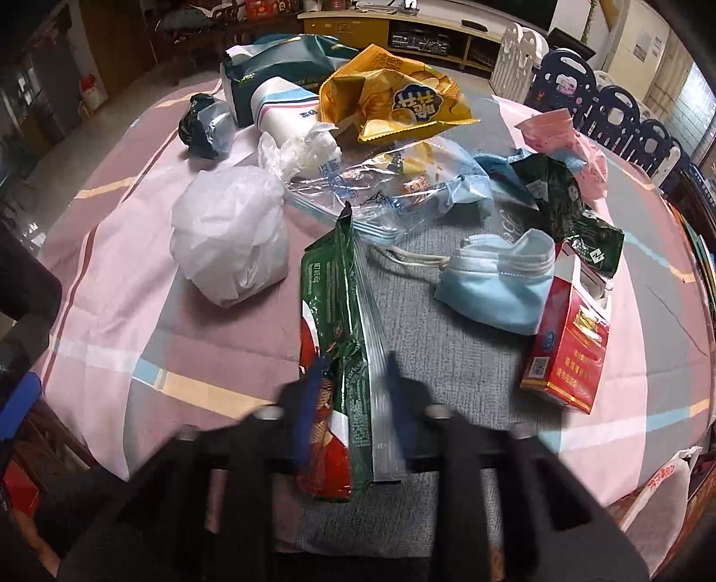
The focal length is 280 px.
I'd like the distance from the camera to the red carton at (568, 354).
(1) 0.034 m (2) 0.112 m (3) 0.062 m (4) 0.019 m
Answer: 2
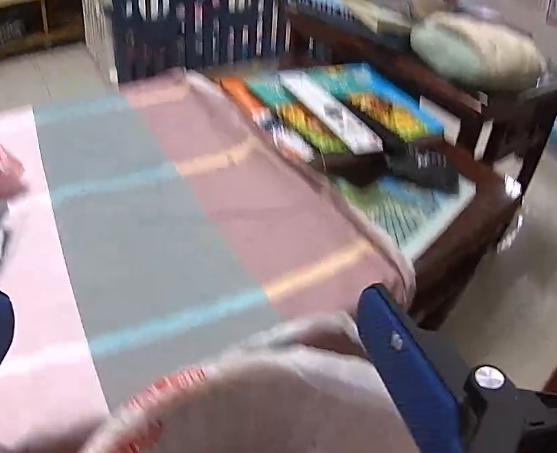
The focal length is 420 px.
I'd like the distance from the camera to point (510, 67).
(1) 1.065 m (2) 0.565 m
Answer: 2
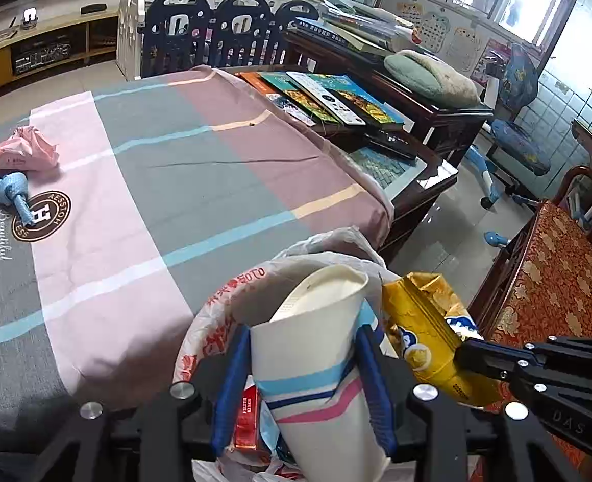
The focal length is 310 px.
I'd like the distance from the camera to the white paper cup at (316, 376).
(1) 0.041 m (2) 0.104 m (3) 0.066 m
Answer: 2
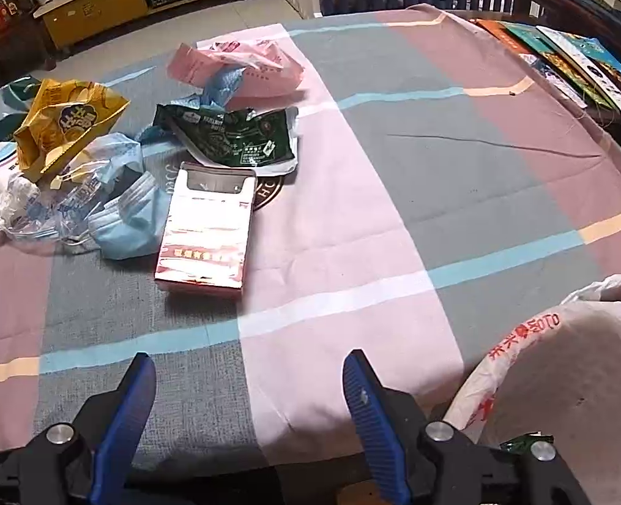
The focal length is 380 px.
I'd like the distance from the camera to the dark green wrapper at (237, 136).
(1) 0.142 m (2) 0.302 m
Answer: 2
